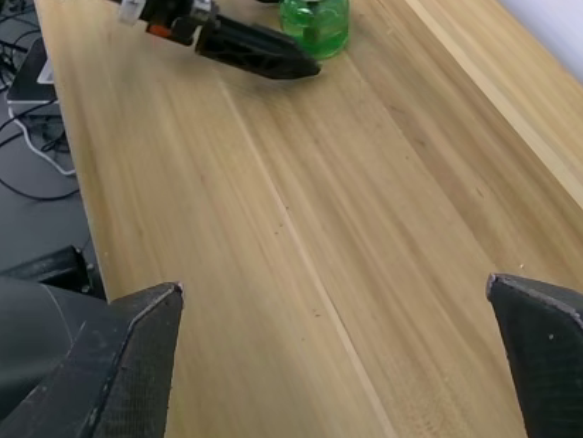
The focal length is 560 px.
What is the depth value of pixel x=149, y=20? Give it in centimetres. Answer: 30.8 centimetres
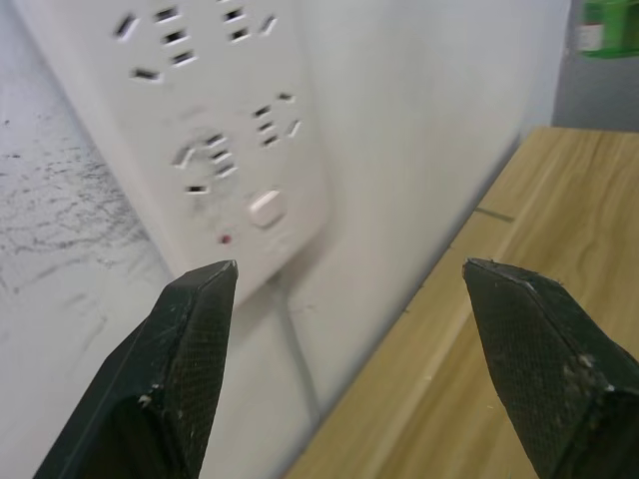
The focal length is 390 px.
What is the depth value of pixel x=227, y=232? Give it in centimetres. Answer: 16.2 centimetres
